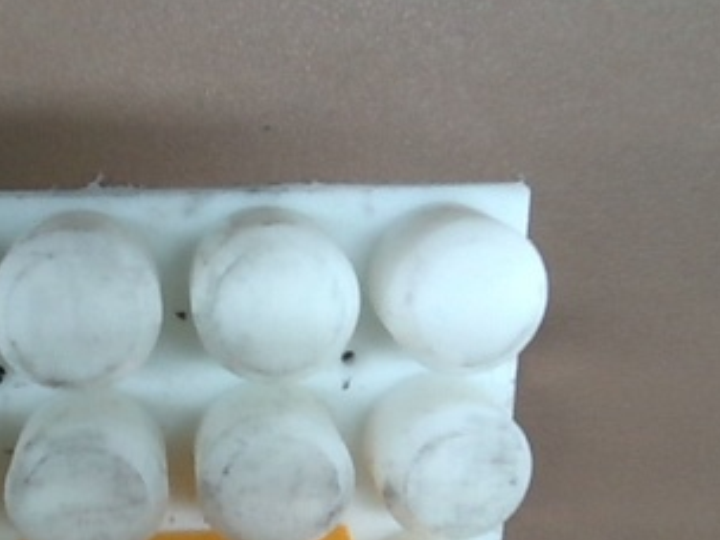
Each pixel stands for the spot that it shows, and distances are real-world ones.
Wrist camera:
### What distance is there between the spot at (x=280, y=489) and the spot at (x=323, y=24)?
7.9cm.

### How far off is the spot at (x=354, y=399) from whoever took this picture?
16.7cm.

### Is it more than 30cm from the camera to the spot at (x=110, y=444)? True or false?
False.

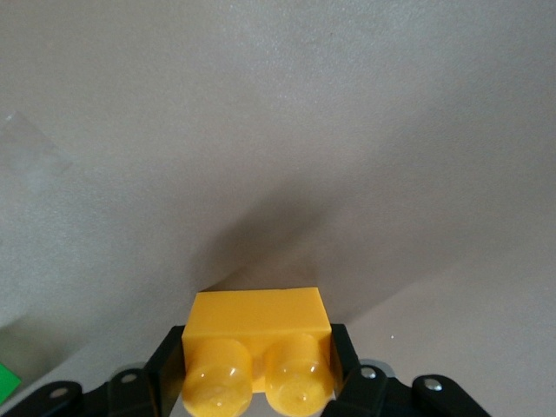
### What distance is there between the spot at (x=261, y=17) and the spot at (x=377, y=49)?
5.3cm.

### How far off is the spot at (x=261, y=17) from whoever took this picture?
14.2cm.

### Is it more than 10cm from the camera to the spot at (x=92, y=131)? True or false?
True.

